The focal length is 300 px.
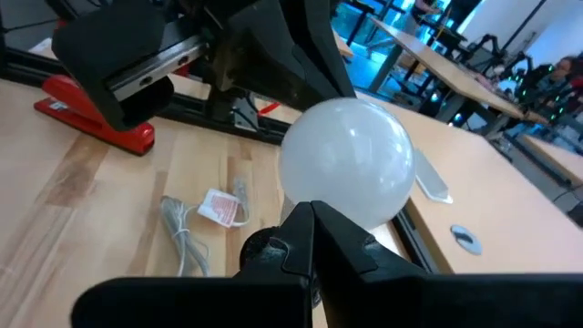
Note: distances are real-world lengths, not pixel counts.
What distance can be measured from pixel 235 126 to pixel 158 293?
0.58 m

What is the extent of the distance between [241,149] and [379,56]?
402.2cm

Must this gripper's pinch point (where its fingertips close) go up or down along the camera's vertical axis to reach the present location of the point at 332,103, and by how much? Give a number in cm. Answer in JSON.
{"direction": "up", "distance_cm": 4.5}

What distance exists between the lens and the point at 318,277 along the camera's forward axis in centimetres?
9.2

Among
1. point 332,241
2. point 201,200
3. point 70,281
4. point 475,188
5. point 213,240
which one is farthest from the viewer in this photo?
point 475,188

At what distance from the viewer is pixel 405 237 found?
559mm

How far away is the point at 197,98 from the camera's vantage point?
0.62 meters

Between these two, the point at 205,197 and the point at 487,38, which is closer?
the point at 205,197

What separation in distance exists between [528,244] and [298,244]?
92.4cm

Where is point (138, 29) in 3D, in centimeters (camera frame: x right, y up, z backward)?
(-5.8, 5.0, -11.2)

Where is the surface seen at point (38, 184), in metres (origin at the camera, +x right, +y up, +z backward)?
(-0.313, -0.030, -0.365)

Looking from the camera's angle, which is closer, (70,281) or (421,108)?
(70,281)

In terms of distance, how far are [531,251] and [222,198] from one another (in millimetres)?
761

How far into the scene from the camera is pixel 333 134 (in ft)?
0.41

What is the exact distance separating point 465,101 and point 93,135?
9.660ft

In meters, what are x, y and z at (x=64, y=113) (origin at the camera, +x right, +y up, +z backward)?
(-0.346, 0.072, -0.451)

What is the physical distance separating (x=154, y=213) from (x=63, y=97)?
0.747 ft

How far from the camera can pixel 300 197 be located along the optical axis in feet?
0.43

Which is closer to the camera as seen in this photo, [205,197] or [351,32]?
[205,197]

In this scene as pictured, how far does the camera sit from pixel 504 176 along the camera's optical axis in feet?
3.48

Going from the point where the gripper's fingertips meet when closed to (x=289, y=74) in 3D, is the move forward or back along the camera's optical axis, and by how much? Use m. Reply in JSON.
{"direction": "forward", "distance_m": 0.038}

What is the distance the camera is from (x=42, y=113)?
451 mm

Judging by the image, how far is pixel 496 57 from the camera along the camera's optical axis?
3355 mm

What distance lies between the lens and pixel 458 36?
3.50 m

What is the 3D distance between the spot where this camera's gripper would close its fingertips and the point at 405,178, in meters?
0.04

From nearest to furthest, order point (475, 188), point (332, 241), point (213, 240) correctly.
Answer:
point (332, 241), point (213, 240), point (475, 188)

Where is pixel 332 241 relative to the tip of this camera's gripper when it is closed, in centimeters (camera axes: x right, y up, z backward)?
(0.0, -0.2, 3.3)
